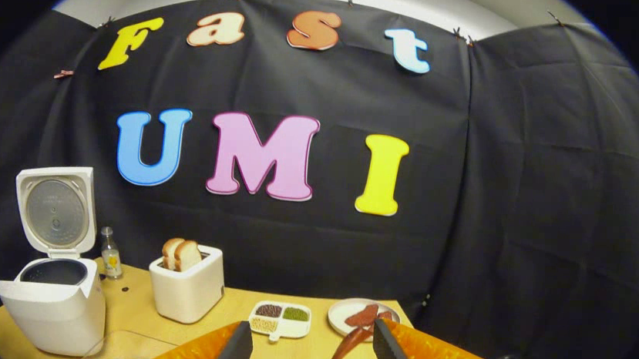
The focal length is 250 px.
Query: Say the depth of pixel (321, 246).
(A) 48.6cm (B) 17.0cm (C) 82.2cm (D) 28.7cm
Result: (C)
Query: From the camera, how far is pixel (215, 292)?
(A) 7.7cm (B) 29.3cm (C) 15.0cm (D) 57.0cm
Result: (D)
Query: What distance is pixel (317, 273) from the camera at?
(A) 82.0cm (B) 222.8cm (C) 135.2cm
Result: (A)
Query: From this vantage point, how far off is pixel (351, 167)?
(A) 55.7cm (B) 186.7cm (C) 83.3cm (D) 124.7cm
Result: (C)
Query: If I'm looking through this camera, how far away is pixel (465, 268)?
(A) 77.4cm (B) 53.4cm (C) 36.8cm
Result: (A)
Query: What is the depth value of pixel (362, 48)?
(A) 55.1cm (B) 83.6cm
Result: (B)
